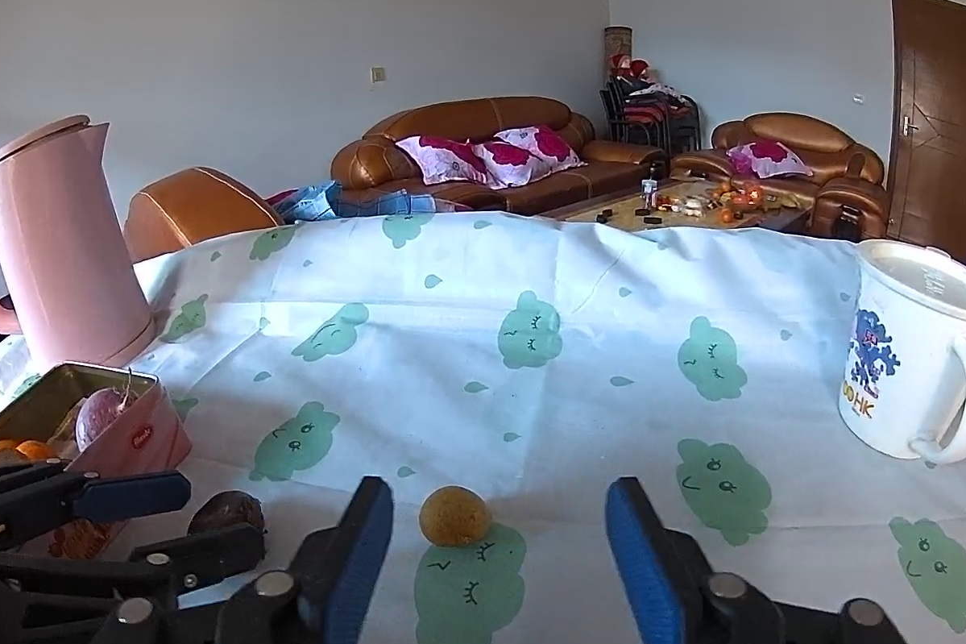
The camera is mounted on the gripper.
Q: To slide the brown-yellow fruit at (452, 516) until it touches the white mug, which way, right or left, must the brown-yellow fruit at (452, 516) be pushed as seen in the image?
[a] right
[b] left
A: a
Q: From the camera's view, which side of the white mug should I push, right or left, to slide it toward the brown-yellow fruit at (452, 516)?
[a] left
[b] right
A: b
